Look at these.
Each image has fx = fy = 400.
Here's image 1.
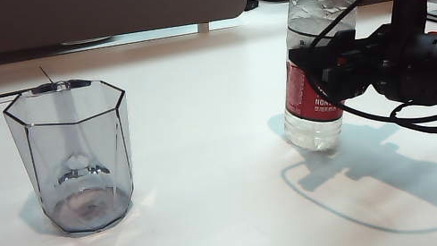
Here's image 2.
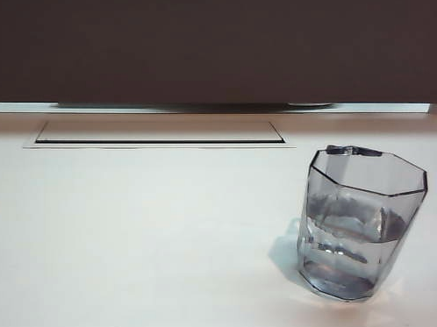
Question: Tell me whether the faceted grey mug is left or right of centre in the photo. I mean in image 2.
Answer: Right.

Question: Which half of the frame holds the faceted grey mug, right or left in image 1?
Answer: Left.

